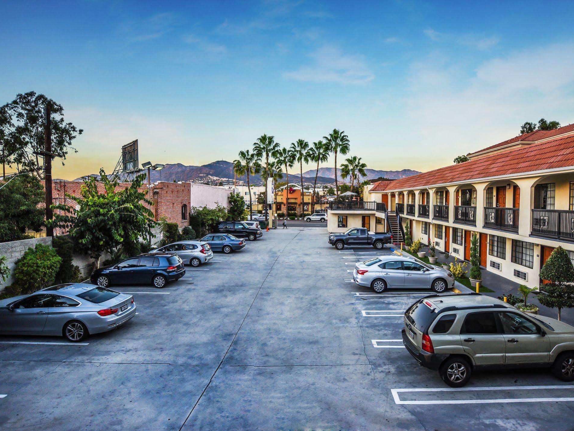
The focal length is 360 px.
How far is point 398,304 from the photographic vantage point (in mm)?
13456

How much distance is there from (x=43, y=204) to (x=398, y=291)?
2333 cm

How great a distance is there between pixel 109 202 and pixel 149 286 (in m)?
4.43

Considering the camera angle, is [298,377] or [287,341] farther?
[287,341]

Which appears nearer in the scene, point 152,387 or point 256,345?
point 152,387

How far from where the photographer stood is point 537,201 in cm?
1644

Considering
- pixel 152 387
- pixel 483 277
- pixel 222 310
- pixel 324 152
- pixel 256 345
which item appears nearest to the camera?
pixel 152 387

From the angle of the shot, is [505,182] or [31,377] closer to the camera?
[31,377]

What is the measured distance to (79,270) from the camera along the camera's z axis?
17616mm

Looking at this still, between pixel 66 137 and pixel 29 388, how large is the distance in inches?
1726

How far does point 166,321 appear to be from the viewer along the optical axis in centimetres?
1181

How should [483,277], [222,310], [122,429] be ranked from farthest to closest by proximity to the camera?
[483,277] > [222,310] > [122,429]

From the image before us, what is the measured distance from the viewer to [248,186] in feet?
210

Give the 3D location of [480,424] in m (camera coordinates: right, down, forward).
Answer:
(3.31, 3.58, 6.20)

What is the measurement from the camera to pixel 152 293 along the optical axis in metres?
15.5

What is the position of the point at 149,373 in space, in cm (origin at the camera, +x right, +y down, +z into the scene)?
(-307, 352, 814)

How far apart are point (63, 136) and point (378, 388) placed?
156ft

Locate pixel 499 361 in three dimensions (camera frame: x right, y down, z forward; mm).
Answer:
(4421, 3018, 7512)

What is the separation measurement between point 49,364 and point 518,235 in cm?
1708

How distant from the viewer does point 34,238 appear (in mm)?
14828

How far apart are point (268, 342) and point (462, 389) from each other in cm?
484

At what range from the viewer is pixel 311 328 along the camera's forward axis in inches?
434

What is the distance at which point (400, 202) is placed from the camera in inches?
1517
